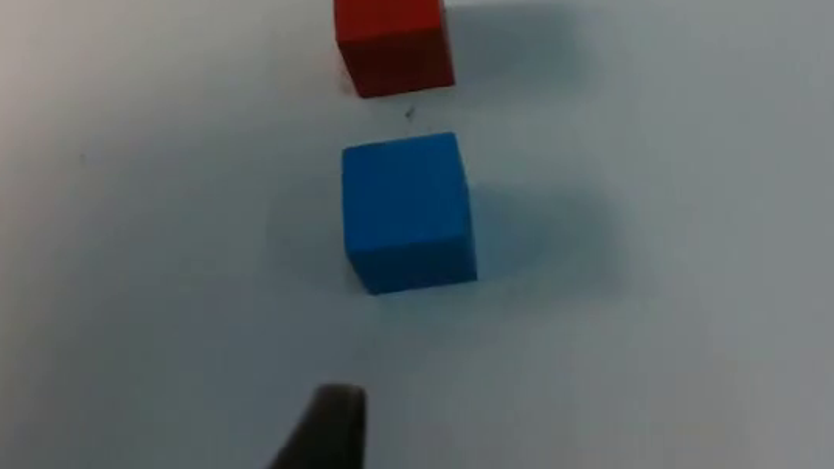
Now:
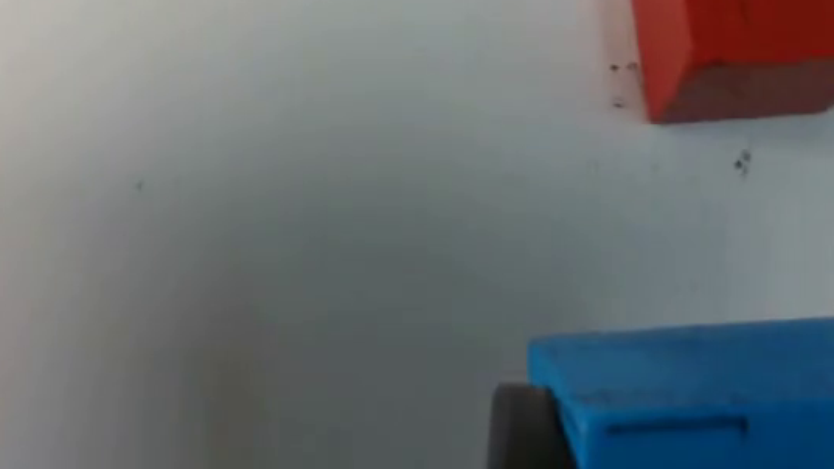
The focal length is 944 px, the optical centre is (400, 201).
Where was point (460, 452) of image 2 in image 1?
[246, 280]
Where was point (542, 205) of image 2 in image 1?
[300, 147]
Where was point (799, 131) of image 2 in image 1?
[442, 96]
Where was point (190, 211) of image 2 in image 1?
[108, 167]
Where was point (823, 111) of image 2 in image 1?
[453, 82]
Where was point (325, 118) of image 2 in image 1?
[184, 113]
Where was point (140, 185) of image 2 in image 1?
[82, 156]
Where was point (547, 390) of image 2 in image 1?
on the gripper
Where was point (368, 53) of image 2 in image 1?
[210, 78]
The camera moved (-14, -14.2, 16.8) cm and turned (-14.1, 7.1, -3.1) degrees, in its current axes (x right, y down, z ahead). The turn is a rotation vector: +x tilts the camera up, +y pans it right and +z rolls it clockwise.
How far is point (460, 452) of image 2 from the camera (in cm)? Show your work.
Same point in image 1: (246, 280)
Lens distortion: small
With the camera's turn undone = (246, 280) rotated by (14.1, -7.1, 3.1) degrees = (122, 33)
Parallax in y = 33 - 452 = -419 px
Pixels from centre = 33 - 201 = -168 px
Depth = (focal length · move down - pixels from centre · move ahead) / parallax = (944 · (-14.2) - (-168) · 16.8) / (-419) = (-13404.8 - (-2822.4)) / (-419) = -10582.4 / (-419) = 25.3 cm
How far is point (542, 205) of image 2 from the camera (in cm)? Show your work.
Same point in image 1: (300, 147)
Lens distortion: small
With the camera's turn undone = (300, 147) rotated by (14.1, -7.1, 3.1) degrees = (181, -108)
Parallax in x = 181 - 542 = -361 px
Pixels from centre = 181 - 400 = -219 px
Depth = (focal length · move right - pixels from centre · move ahead) / parallax = (944 · (-14) - (-219) · 16.8) / (-361) = (-13216 - (-3679.2)) / (-361) = -9536.8 / (-361) = 26.4 cm
